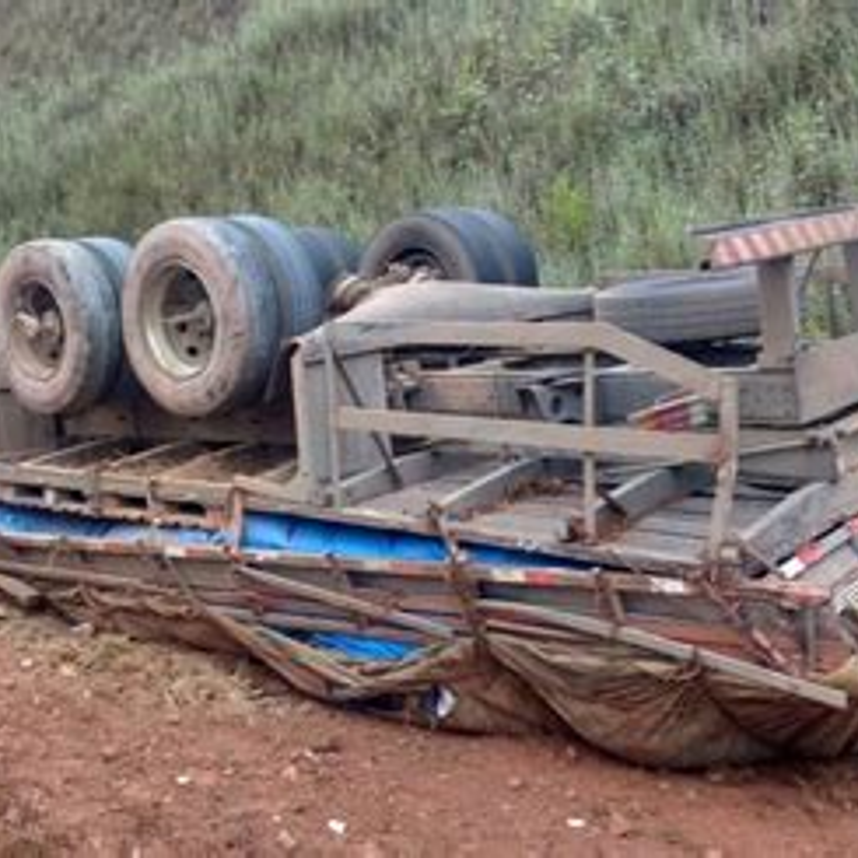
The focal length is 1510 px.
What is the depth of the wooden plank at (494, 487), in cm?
497.3
